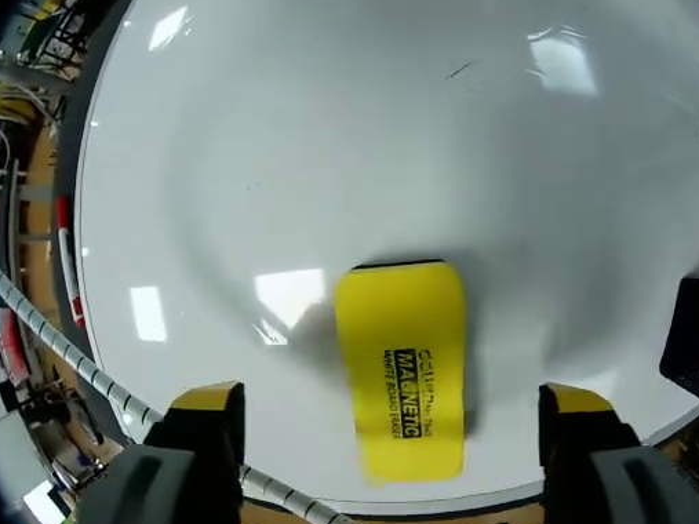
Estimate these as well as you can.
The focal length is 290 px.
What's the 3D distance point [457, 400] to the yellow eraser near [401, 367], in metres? approx. 0.03m
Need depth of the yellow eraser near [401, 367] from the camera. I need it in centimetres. approx. 11cm
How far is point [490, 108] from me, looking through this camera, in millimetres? approx. 115mm
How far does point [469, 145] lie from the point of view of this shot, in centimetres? approx. 12cm
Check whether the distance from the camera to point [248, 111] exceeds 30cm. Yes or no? no
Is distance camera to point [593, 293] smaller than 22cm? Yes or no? yes
